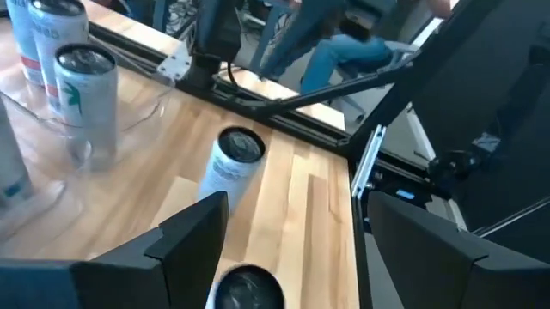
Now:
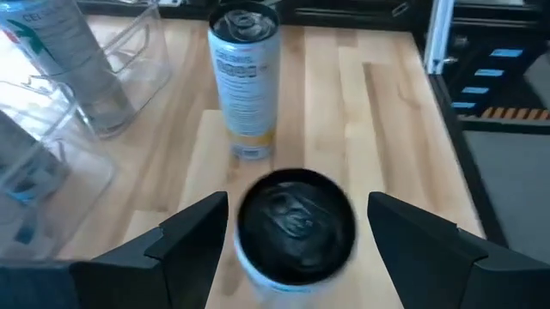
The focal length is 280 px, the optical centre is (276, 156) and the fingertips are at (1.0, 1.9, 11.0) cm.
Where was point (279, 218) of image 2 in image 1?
[236, 297]
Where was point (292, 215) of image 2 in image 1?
[246, 297]
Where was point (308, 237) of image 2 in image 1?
out of view
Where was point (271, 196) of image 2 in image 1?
[235, 280]
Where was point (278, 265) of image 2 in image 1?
out of view
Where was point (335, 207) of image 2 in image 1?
[273, 294]
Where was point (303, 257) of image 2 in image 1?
out of view
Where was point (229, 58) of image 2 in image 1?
[224, 166]
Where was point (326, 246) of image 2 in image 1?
out of view
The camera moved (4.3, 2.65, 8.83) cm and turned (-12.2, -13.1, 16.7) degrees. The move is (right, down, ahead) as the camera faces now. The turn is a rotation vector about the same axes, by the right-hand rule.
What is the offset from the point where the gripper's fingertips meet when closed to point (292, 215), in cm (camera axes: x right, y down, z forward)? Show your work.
Match in image 1: (246, 297)
Lens distortion: small
Without the rotation = (246, 297) rotated by (12.2, 13.1, -16.7) degrees = (341, 224)
Disparity in x = 341 - 292 = 49 px
Pixels from centre = 341 - 276 = 65 px
Depth = (focal length * move right - pixels from centre * move ahead) / disparity = (280 * 4.3 - 65 * 8.83) / 49 = (1204 - 573.95) / 49 = 630.05 / 49 = 12.9 cm
Right of the camera = (x - centre x) * depth / focal length = (292 - 276) * 12.9 / 280 = 0.7 cm
Down from the camera = (y - centre y) * depth / focal length = (215 - 156) * 12.9 / 280 = 2.7 cm
Offset = (right, down, depth) - fingertips = (0.7, 2.7, 12.9) - (1.0, 1.9, 11.0) = (-0.3, 0.8, 1.9) cm
Between the fingers? maybe
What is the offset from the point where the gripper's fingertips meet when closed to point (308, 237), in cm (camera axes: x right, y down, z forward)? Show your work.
Match in image 1: out of view, so can't triangulate
Depth by eye: about 12.1 cm
Right of the camera = (x - centre x) * depth / focal length = (308 - 276) * 12.1 / 280 = 1.4 cm
Down from the camera = (y - centre y) * depth / focal length = (237 - 156) * 12.1 / 280 = 3.5 cm
Offset = (right, down, depth) - fingertips = (1.4, 3.5, 12.1) - (1.0, 1.9, 11.0) = (0.4, 1.6, 1.1) cm
Between the fingers? no
